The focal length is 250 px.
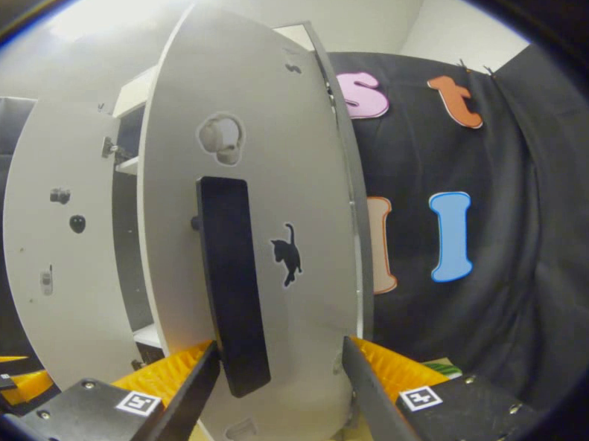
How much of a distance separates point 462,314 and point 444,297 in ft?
0.345

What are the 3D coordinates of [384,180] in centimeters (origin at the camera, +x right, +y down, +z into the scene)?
(24.9, -13.0, 61.9)

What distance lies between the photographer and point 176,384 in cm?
7.2

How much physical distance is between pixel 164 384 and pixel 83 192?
462 mm

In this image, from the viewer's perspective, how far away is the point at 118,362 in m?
0.306

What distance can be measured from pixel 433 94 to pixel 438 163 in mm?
302

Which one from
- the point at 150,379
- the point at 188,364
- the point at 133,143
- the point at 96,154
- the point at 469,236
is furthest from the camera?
the point at 469,236

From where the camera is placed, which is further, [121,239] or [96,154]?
[121,239]

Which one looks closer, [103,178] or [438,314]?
[103,178]

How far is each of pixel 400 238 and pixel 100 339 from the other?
2.505 feet

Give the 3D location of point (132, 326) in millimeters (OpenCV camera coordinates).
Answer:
(-367, 265, 394)

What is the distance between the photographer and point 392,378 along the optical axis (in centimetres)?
8.1

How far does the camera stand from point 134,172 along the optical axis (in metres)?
0.483

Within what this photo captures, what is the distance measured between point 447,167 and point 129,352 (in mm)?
982

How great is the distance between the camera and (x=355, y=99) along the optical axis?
25.33 inches

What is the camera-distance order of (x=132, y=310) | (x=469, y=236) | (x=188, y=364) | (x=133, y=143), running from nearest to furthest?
1. (x=188, y=364)
2. (x=132, y=310)
3. (x=133, y=143)
4. (x=469, y=236)

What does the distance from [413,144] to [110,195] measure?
794 millimetres

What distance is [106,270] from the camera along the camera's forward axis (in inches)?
14.22

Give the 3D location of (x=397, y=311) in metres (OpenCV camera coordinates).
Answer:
(0.300, 0.283, 0.587)

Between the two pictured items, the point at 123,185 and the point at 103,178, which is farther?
the point at 123,185

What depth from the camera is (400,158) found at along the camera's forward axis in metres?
0.611

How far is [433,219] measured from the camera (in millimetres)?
582

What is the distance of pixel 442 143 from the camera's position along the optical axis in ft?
1.906
